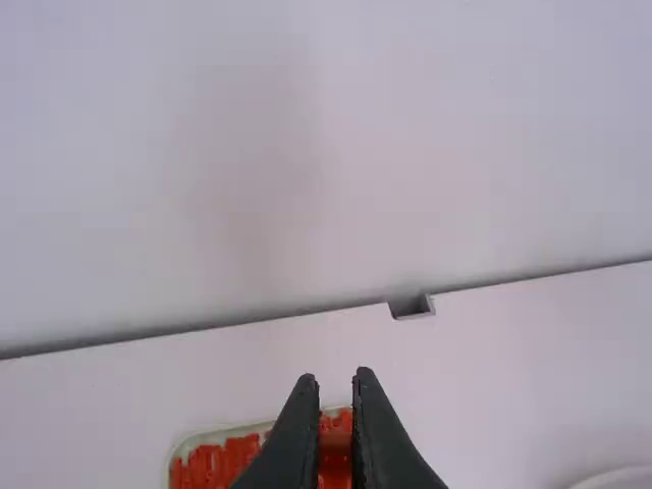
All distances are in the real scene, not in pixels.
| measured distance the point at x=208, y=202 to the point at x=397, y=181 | 19.4 centimeters |
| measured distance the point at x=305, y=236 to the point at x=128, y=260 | 19.3 centimeters |
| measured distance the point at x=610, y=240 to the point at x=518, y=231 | 19.9 centimeters |
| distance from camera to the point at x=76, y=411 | 46.2 centimeters |
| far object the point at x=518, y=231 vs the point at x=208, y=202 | the point at x=518, y=231 |
